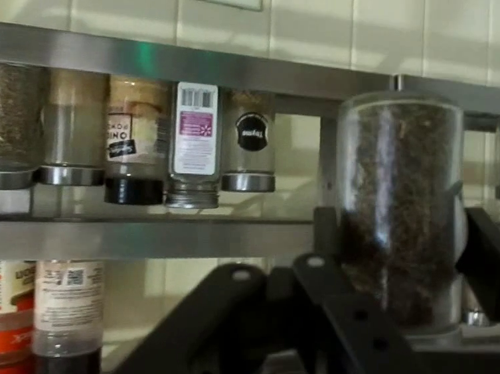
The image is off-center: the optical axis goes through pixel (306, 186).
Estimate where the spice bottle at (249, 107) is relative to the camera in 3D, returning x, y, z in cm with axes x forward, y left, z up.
(38.9, 4.6, 6.3)
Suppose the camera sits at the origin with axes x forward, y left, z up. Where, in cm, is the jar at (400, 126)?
(14.8, -2.8, 1.8)
